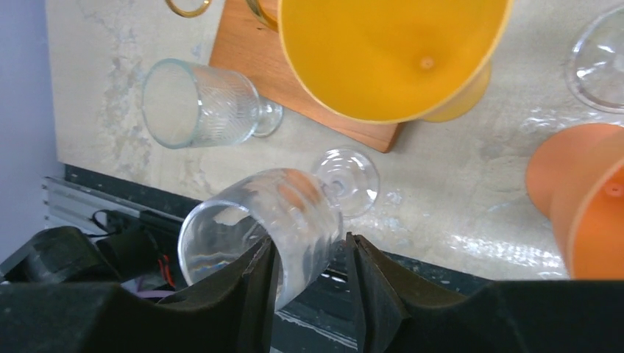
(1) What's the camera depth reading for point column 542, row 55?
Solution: Approx. 22.4 cm.
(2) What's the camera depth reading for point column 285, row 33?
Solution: Approx. 13.0 cm.
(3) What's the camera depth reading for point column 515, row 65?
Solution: Approx. 23.2 cm.
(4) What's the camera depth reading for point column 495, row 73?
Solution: Approx. 23.8 cm.
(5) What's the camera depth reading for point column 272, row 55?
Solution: Approx. 29.8 cm.
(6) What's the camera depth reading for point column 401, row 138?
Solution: Approx. 27.8 cm.
